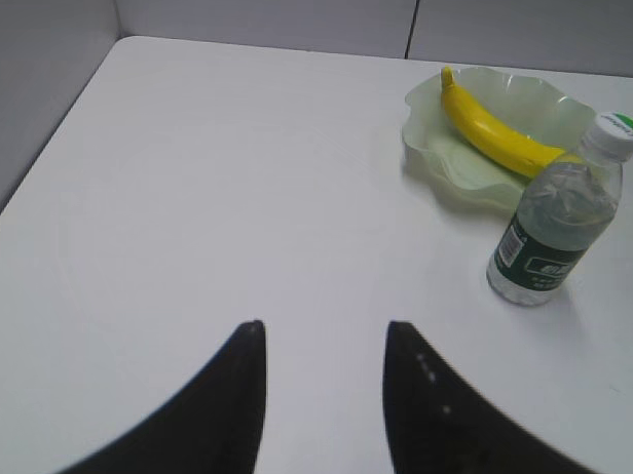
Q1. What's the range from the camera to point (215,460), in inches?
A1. About 2.8 in from the camera.

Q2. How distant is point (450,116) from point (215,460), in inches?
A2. About 21.2 in.

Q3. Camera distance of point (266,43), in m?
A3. Point (266,43) sits about 0.688 m away.

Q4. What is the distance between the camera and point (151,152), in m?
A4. 0.527 m or so.

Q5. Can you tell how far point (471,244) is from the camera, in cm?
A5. 47.1 cm.

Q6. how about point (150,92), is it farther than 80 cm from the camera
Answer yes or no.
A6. No

